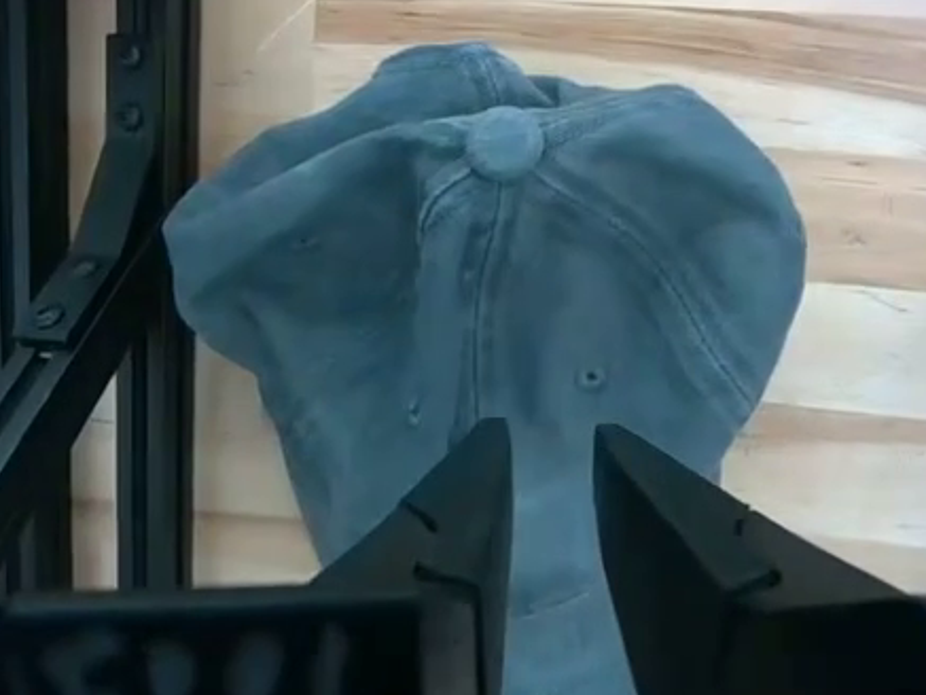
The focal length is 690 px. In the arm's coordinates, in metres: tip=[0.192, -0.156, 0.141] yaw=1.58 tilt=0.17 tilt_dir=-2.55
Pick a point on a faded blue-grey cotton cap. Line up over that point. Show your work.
Faded blue-grey cotton cap: at (509, 306)
Spot straight below the gripper: (560, 332)
Error right in the picture: about -0.014 m
Error up in the picture: about 0.008 m
Picture right, in the arm's axes = (cos(yaw), sin(yaw)) = (cos(1.58), sin(1.58)) = (-0.009, 1.000)
Picture up, in the arm's axes = (-sin(yaw), cos(yaw)) = (-1.000, -0.009)
Move = error right * picture right + error up * picture up = -0.014 * (-0.009, 1.000) + 0.008 * (-1.000, -0.009) = (-0.008, -0.014) m
Target = tip + move = (0.192, -0.156) + (-0.008, -0.014) = (0.184, -0.170) m
Distance to move = sqrt((-0.008)^2 + (-0.014)^2) = 0.016 m
Lined up to begin with (within 0.02 m)? 0.016 < 0.02, so yes
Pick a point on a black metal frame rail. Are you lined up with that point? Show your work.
Black metal frame rail: at (64, 306)
Spot straight below the gripper: (560, 332)
Error right in the picture: about -0.167 m
Error up in the picture: about 0.002 m
Picture right, in the arm's axes = (cos(yaw), sin(yaw)) = (cos(1.58), sin(1.58)) = (-0.009, 1.000)
Picture up, in the arm's axes = (-sin(yaw), cos(yaw)) = (-1.000, -0.009)
Move = error right * picture right + error up * picture up = -0.167 * (-0.009, 1.000) + 0.002 * (-1.000, -0.009) = (0.000, -0.167) m
Target = tip + move = (0.192, -0.156) + (0.000, -0.167) = (0.192, -0.323) m
Distance to move = sqrt(0.000^2 + (-0.167)^2) = 0.167 m
Lined up (within 0.02 m)? 0.167 >= 0.02, so no
